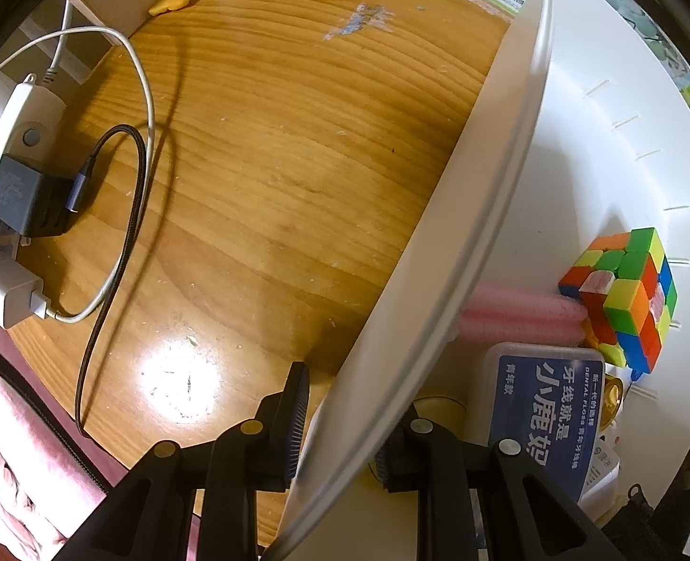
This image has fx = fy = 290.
blue dental floss box position in the image: (543, 407)
the surface at (236, 121) camera distance (millimetres): 361
